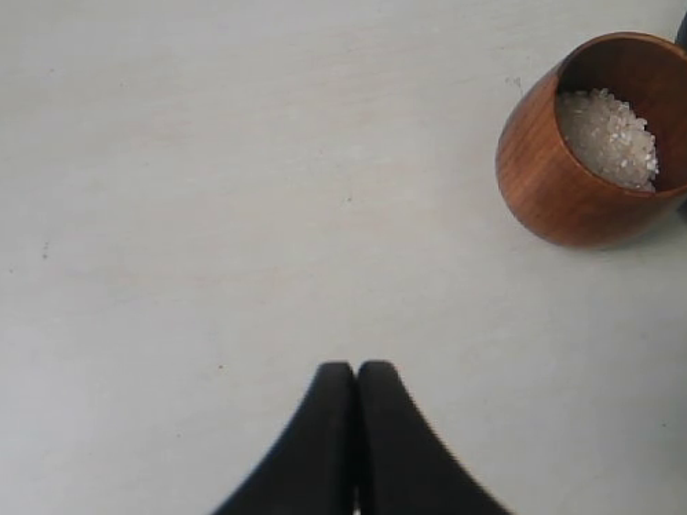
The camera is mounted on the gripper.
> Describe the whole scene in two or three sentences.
A reddish-brown cup holding pale, translucent granules is at the upper right of a pale, lightly speckled surface. The dark gripper fingers come in from the bottom of the frame, close together. The rest of the surface is mostly bare.
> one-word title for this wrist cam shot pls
Tabletop
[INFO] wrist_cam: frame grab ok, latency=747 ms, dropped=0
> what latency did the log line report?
747 ms
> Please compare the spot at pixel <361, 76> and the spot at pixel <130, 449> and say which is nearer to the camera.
the spot at pixel <130, 449>
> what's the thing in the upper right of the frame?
a reddish-brown cup
